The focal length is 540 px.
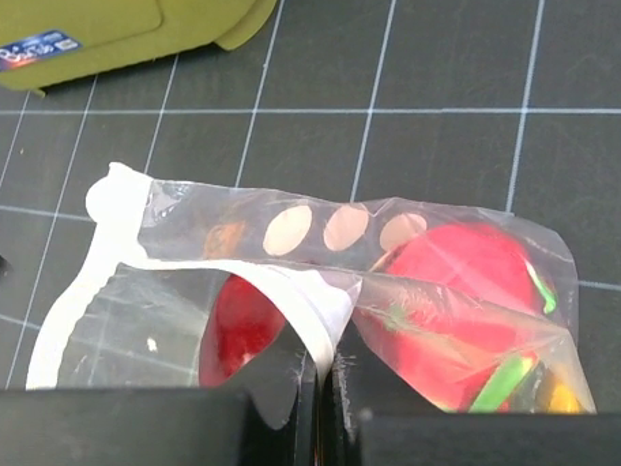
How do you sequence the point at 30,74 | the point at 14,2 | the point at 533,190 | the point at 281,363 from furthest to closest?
the point at 30,74, the point at 14,2, the point at 533,190, the point at 281,363

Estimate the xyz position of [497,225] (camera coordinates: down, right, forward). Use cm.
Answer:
(-0.5, 11.7, 32.9)

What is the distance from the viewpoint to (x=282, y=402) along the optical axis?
0.256ft

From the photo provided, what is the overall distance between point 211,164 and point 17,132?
280 mm

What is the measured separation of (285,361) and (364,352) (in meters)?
0.016

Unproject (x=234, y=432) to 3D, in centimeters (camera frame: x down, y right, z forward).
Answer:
(1.3, -0.5, 3.4)

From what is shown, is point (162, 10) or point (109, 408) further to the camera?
point (162, 10)

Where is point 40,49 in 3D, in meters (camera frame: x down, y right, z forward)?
(-0.157, -0.233, 0.471)

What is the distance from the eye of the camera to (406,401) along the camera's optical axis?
80 millimetres

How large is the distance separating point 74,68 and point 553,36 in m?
0.410

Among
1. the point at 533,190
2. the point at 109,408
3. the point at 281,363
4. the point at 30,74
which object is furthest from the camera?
the point at 30,74

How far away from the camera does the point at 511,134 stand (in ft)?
1.123

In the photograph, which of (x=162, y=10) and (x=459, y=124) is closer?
(x=459, y=124)

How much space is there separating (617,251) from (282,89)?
27.4 centimetres

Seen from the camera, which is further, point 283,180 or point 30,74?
point 30,74

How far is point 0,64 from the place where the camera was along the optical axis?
0.499 meters

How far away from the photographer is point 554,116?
0.332 m

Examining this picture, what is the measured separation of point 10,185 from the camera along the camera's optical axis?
0.574 meters

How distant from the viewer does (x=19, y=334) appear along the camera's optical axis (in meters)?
0.509

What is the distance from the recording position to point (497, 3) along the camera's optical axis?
370mm

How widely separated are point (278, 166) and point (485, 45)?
173mm

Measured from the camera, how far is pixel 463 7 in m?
0.381

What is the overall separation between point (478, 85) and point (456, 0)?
2.83 inches
